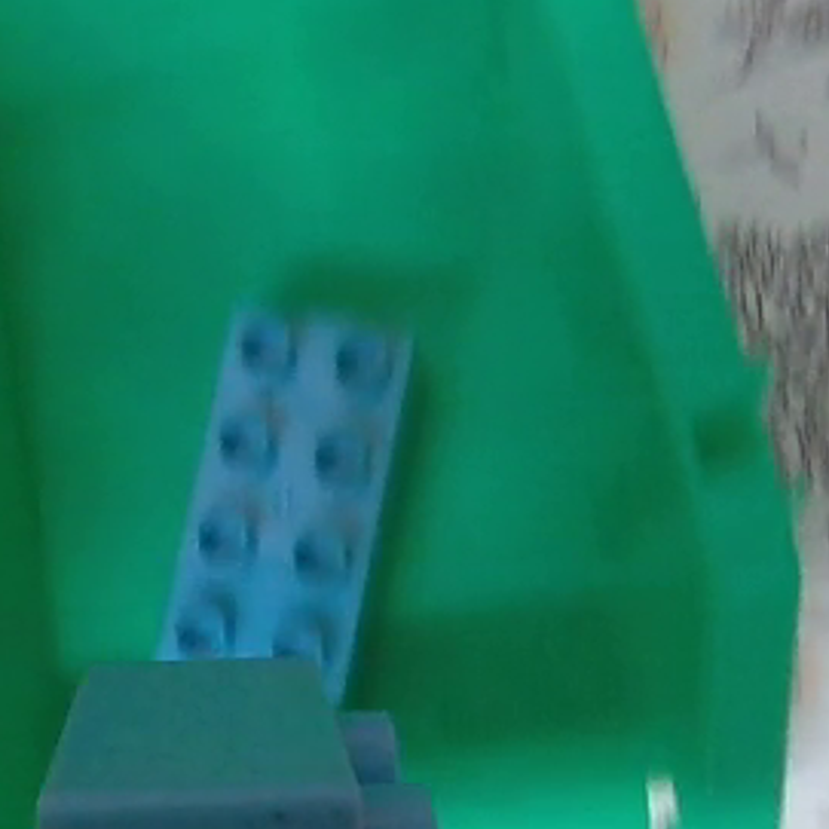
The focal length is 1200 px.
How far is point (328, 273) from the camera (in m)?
0.218
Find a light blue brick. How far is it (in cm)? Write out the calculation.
Pixel: (286, 503)
Edge pixels: (195, 478), (377, 519)
Span in pixels = sqrt((377 - 195)^2 + (519 - 478)^2) = 187 px
Actual span ≈ 3.1 cm
Depth = focal length * actual span / span in pixels = 1200 * 3.1 / 187 = 19.9 cm
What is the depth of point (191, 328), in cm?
22.3
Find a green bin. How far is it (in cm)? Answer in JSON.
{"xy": [68, 96], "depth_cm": 23.5}
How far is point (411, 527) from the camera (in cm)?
20.9
